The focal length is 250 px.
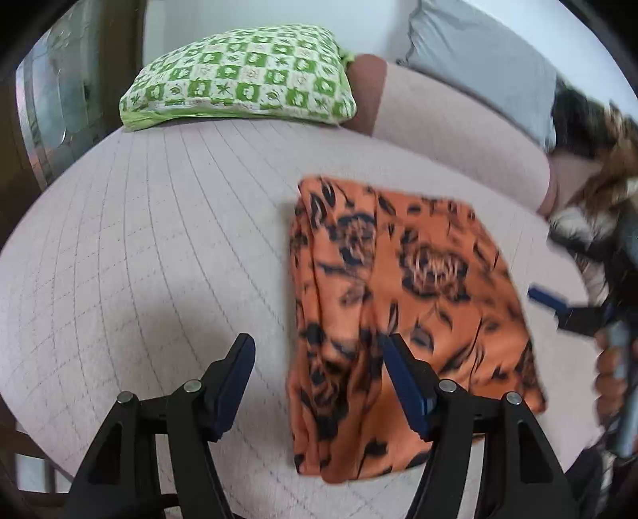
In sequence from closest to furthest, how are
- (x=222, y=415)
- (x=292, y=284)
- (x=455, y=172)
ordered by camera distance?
(x=222, y=415) < (x=292, y=284) < (x=455, y=172)

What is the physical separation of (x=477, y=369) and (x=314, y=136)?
47.1cm

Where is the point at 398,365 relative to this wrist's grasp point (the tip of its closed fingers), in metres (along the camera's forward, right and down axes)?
(-0.041, 0.033, 0.001)

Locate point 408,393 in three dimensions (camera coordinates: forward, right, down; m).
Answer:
(0.077, 0.033, 0.043)

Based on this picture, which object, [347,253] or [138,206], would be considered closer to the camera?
[347,253]

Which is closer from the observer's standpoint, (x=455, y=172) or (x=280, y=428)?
(x=280, y=428)

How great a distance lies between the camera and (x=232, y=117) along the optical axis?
0.435 meters

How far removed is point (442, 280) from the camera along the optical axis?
0.178m

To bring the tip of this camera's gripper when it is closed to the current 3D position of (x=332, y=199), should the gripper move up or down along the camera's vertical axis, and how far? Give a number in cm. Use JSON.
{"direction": "up", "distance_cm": 10.4}

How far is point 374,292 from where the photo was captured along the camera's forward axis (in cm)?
16.3

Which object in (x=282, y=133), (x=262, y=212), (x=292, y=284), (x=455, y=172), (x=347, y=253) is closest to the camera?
(x=347, y=253)

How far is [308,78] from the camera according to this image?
375 millimetres

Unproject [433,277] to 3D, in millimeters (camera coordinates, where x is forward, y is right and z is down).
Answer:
(179, 91, 2)

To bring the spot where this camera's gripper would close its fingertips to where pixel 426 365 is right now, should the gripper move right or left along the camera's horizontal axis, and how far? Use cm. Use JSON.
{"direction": "right", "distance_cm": 4.2}

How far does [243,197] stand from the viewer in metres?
0.283

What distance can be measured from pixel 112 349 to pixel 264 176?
0.281 meters

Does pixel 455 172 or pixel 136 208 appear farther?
pixel 455 172

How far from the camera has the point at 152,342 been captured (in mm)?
160

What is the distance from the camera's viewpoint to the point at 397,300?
0.161 metres

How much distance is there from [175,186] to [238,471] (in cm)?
32.9

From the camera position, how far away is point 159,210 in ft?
0.811

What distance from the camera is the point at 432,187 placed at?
399 millimetres

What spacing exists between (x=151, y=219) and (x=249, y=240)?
5.08 inches

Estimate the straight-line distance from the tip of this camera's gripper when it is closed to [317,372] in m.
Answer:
0.025

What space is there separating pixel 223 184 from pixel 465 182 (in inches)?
20.06

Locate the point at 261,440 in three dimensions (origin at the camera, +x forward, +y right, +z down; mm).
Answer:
(138, -39, 114)

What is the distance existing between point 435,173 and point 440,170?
0.113 feet
